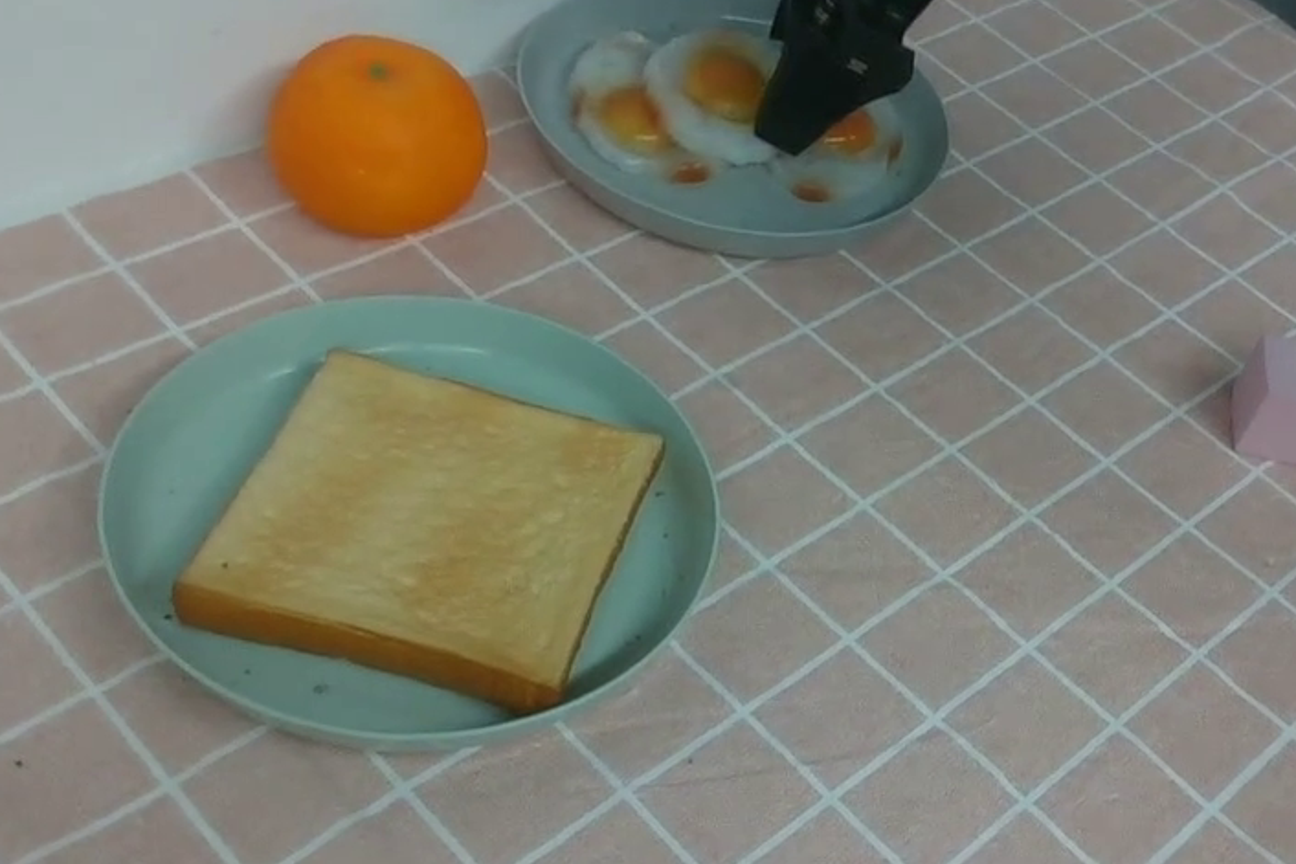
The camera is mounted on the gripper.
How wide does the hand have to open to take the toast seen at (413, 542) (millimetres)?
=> 117 millimetres
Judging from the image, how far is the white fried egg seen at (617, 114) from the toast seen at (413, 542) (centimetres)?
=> 27.2 centimetres
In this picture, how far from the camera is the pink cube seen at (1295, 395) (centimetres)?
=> 66.3 centimetres
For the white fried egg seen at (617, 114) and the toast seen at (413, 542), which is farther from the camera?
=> The white fried egg
